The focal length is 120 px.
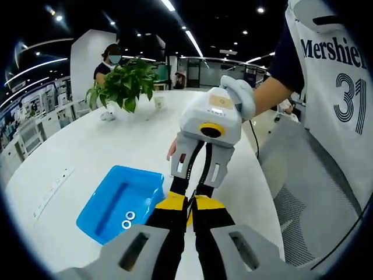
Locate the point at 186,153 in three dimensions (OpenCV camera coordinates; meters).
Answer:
(-0.002, 0.018, 0.172)

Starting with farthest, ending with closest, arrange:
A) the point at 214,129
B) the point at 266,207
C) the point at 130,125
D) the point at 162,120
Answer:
the point at 162,120 > the point at 130,125 > the point at 266,207 > the point at 214,129

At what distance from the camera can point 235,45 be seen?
12.183 ft

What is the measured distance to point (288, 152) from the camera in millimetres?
255

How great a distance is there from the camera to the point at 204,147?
1.338 ft

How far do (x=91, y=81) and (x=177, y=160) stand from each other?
11.083 ft

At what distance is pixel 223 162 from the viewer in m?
0.166

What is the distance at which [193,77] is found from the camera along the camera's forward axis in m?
5.749

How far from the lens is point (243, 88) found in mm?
131

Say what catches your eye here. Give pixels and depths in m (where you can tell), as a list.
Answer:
- container [127,219]: 0.177 m
- person [111,58]
- potted plant [125,84]: 0.427 m
- power strip [51,190]

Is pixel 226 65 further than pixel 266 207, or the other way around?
pixel 226 65

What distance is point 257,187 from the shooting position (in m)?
0.254

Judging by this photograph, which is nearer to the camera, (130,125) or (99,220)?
(99,220)

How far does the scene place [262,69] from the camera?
4708 millimetres

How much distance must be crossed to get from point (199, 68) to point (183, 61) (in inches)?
36.54

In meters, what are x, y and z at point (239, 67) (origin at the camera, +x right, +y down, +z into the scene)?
(2.642, -3.725, 5.116)

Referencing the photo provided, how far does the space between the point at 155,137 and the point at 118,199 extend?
0.285 meters

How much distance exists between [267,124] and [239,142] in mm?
3018
